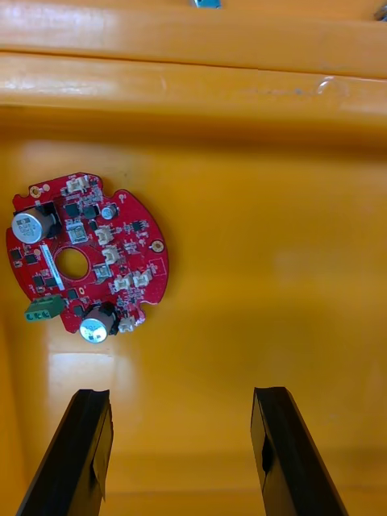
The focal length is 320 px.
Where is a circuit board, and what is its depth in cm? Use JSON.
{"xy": [126, 259], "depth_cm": 17.0}
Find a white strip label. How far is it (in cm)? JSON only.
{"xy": [48, 259], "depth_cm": 17.5}
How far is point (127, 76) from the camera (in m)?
0.098
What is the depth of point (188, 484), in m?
0.245
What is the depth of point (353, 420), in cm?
23.4
